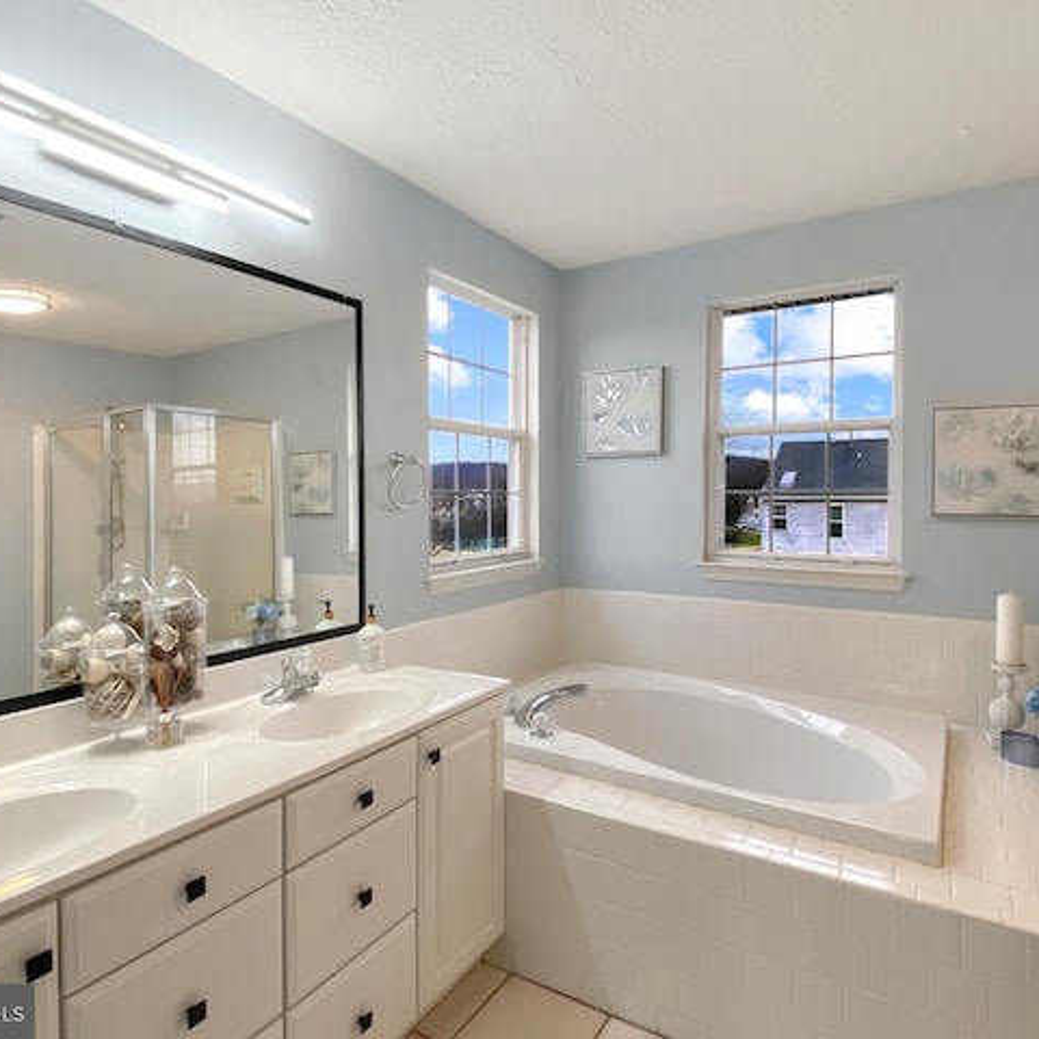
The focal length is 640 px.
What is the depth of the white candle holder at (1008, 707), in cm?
227.2
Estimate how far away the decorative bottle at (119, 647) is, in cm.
142.3
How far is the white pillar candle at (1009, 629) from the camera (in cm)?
228.3
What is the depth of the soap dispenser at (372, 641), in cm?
207.0
